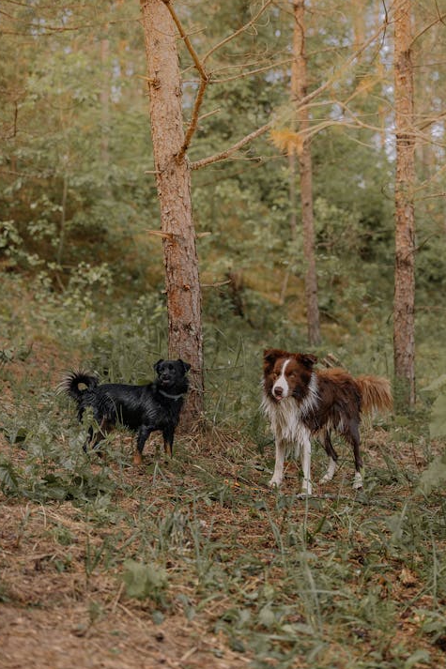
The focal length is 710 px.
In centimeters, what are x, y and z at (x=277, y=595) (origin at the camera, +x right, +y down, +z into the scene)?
(29, 140, 381)

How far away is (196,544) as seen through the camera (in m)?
4.01

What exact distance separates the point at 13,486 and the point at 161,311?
581 cm

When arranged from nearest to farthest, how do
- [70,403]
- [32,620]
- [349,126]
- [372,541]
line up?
[32,620]
[349,126]
[372,541]
[70,403]

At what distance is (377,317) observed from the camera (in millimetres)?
16249

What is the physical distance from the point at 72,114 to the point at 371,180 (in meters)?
7.72

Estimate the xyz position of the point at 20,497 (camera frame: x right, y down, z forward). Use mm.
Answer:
(-1366, 1100, 4760)

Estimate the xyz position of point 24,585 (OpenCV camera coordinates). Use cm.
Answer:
(-103, 131, 368)

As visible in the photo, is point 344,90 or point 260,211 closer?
point 344,90

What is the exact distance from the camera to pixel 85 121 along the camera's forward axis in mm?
13715

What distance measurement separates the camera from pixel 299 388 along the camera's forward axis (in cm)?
588

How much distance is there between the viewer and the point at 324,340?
46.4ft

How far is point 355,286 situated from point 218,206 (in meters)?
3.29

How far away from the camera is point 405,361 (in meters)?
9.52

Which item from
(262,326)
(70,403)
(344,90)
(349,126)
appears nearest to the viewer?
(349,126)

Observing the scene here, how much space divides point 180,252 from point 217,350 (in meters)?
2.15

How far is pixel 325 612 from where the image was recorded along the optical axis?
3734 millimetres

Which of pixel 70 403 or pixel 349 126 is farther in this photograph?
pixel 70 403

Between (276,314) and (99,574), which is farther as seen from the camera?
(276,314)

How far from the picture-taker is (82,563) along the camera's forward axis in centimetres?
402

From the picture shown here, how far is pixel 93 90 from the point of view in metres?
12.0

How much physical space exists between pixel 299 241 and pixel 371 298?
4.30 m

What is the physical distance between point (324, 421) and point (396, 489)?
857 mm
